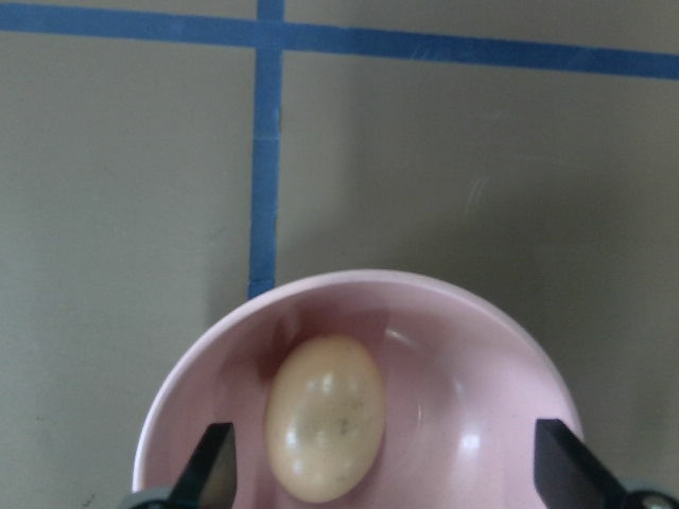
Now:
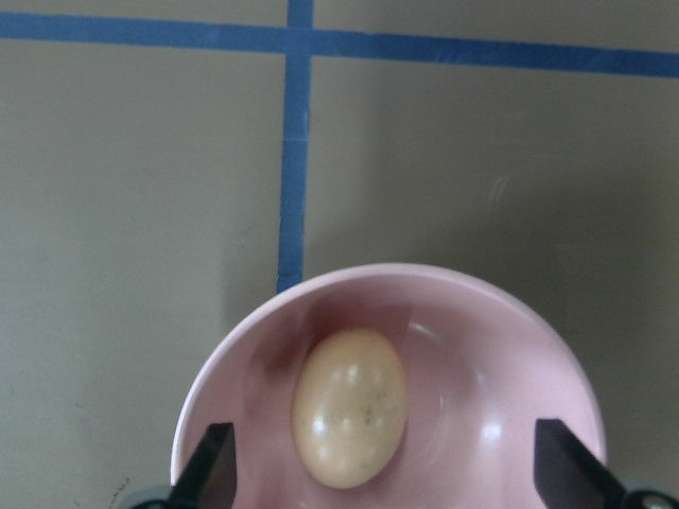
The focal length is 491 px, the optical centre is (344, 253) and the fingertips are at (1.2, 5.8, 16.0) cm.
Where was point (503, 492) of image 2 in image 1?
[483, 503]
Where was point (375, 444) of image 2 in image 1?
[351, 456]
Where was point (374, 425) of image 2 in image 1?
[350, 436]
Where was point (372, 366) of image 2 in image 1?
[348, 374]
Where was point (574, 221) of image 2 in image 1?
[552, 223]
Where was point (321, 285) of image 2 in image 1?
[295, 292]
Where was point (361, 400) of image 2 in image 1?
[336, 410]
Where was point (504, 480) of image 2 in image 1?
[484, 491]
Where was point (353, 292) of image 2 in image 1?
[329, 298]
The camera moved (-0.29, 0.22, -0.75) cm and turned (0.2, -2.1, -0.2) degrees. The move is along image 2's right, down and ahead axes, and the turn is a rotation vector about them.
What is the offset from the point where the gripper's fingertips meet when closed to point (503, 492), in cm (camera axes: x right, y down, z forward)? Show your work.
In image 1: (483, 503)
Lens distortion: small
With the camera's turn undone = (483, 503) rotated by (-0.2, 2.1, 0.2) degrees = (502, 508)
Parallax in y = 508 - 492 = 16 px
Pixels from centre = 508 - 253 = 255 px
Depth = (focal length * move down - pixels from centre * move ahead) / parallax = (491 * 0.22 - 255 * (-0.75)) / 16 = (108.02 - (-191.25)) / 16 = 299.27 / 16 = 18.7 cm
Right of the camera = (x - centre x) * depth / focal length = (503 - 344) * 18.7 / 491 = 6.1 cm
Down from the camera = (y - centre y) * depth / focal length = (492 - 253) * 18.7 / 491 = 9.1 cm
Offset = (right, down, depth) - fingertips = (6.1, 9.1, 18.7) - (1.2, 5.8, 16.0) = (4.9, 3.3, 2.7) cm
Is that point where the fingertips would close? no
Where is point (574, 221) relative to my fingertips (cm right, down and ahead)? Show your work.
In image 1: (552, 223)
Lens distortion: small
With the camera's turn undone = (552, 223) rotated by (-0.2, 2.1, 0.2) degrees = (574, 225)
Parallax in y = 225 - 221 = 4 px, too small to triangulate
Depth by eye: about 20.0 cm
Right of the camera = (x - centre x) * depth / focal length = (574 - 344) * 20.0 / 491 = 9.4 cm
Down from the camera = (y - centre y) * depth / focal length = (221 - 253) * 20.0 / 491 = -1.3 cm
Offset = (right, down, depth) - fingertips = (9.4, -1.3, 20.0) - (1.2, 5.8, 16.0) = (8.2, -7.1, 4.0) cm
Is that point where the fingertips would close? no
